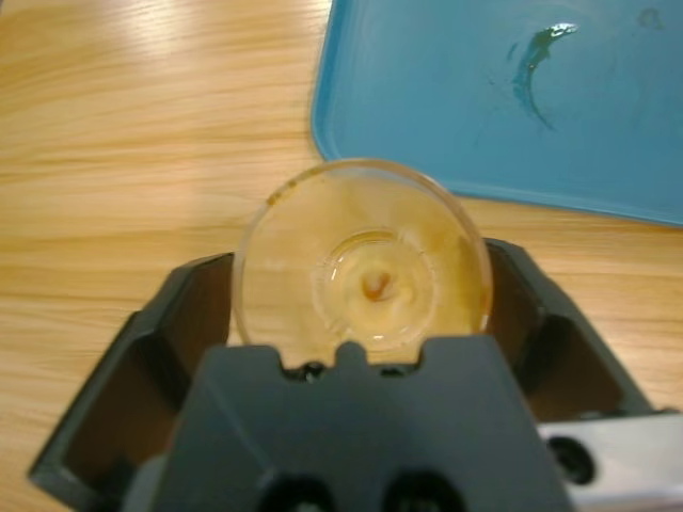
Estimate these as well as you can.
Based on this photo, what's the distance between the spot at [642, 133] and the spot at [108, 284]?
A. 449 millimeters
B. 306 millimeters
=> B. 306 millimeters
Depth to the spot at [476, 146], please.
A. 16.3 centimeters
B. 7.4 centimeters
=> A. 16.3 centimeters
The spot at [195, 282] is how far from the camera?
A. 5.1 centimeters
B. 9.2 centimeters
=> B. 9.2 centimeters
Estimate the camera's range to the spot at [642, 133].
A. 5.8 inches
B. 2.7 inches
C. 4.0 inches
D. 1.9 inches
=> A. 5.8 inches
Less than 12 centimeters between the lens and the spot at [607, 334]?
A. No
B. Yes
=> A. No
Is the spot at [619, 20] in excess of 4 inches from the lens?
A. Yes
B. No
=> A. Yes
